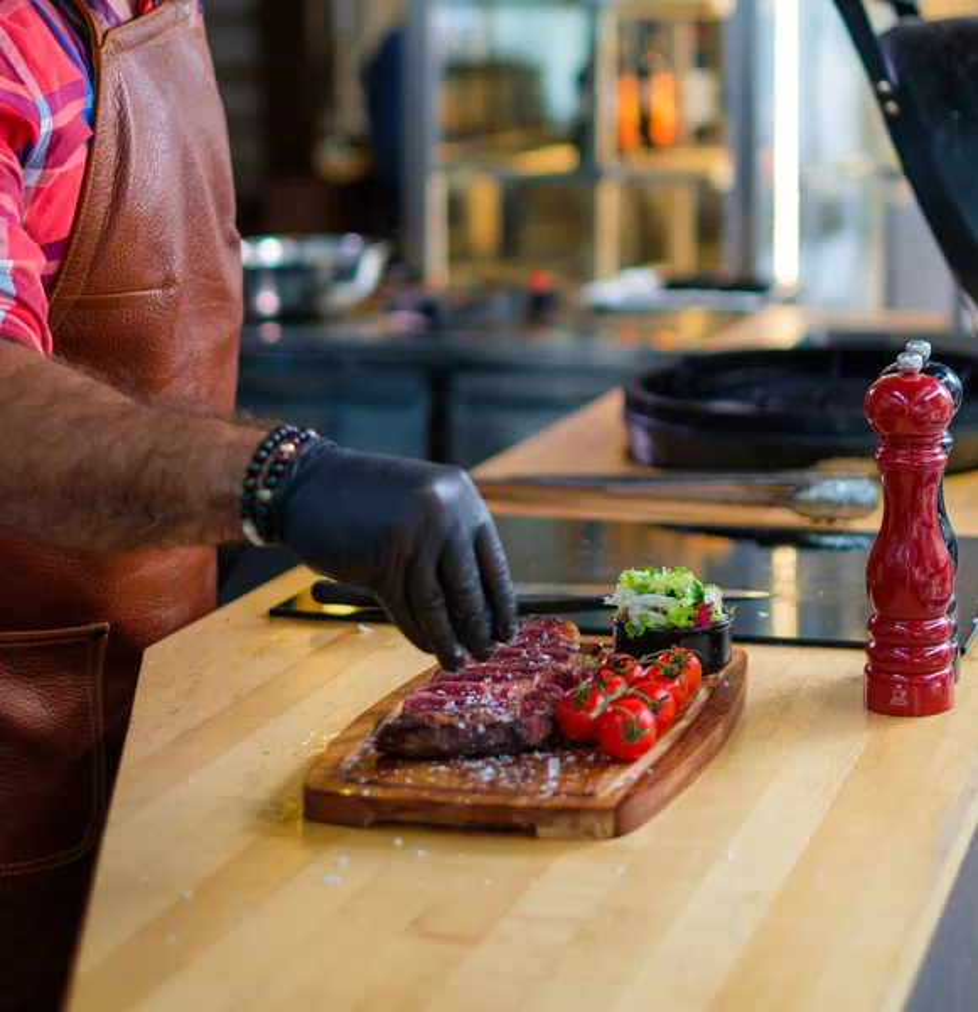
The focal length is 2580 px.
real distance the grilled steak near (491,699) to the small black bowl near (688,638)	0.16 m
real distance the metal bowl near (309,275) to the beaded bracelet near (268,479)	2.60 m
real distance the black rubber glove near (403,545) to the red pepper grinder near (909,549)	0.39 m
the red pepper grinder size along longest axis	0.23 m
